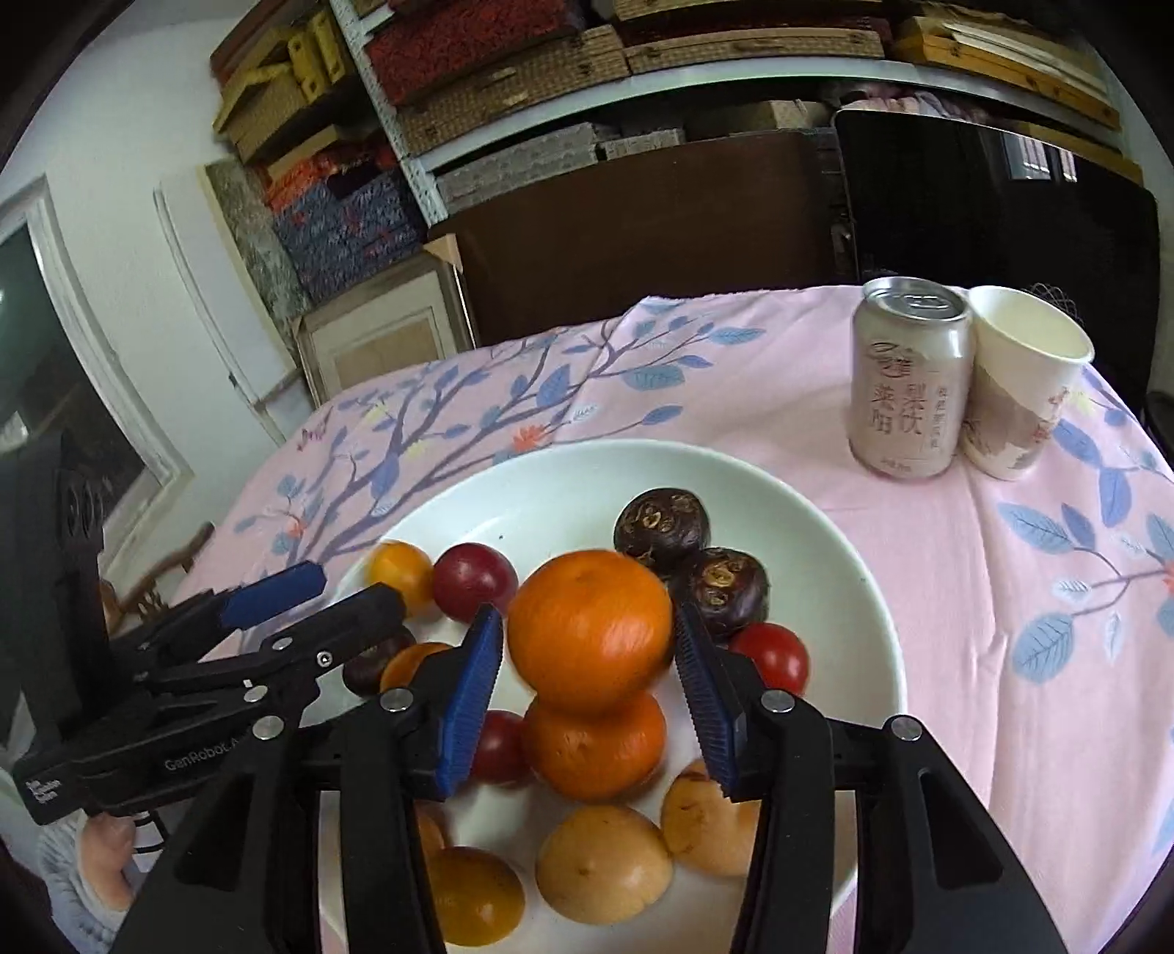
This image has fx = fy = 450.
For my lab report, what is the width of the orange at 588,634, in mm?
41 mm
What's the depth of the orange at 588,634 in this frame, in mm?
101 mm
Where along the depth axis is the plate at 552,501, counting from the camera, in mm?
237 mm
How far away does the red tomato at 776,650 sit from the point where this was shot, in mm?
130 mm
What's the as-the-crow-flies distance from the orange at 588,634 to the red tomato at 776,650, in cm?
6.9 cm
